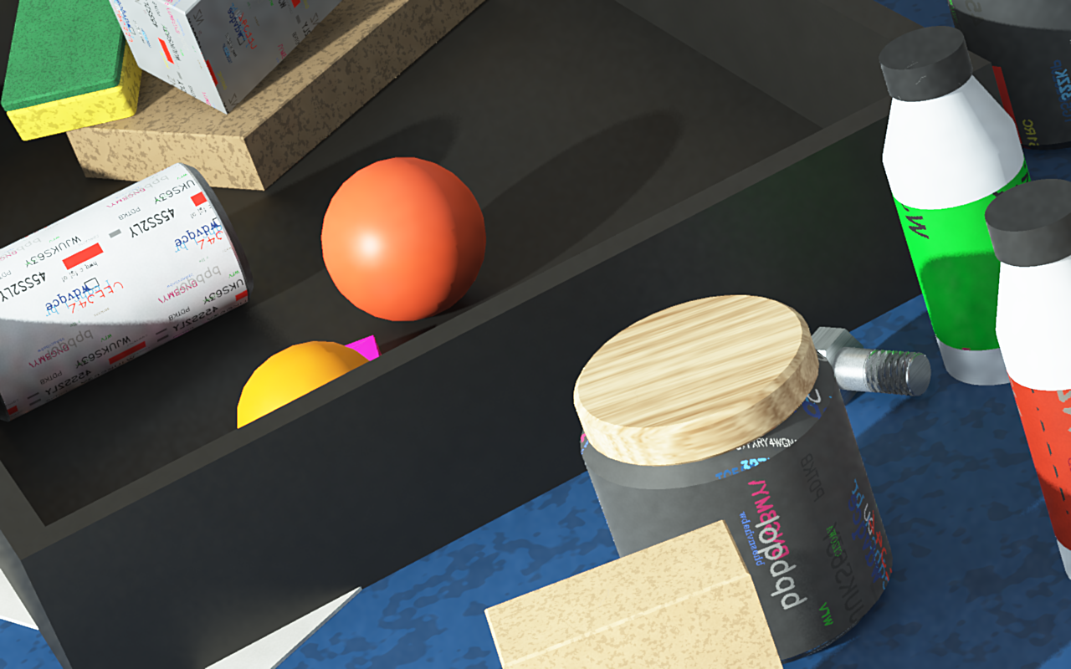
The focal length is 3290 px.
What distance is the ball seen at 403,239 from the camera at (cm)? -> 131 centimeters
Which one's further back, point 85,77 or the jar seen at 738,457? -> Point 85,77
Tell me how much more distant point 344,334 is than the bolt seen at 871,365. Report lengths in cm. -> 18 centimeters
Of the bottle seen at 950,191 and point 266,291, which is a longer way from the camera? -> Point 266,291
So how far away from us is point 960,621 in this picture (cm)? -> 106 centimeters
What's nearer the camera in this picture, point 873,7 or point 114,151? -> Point 873,7
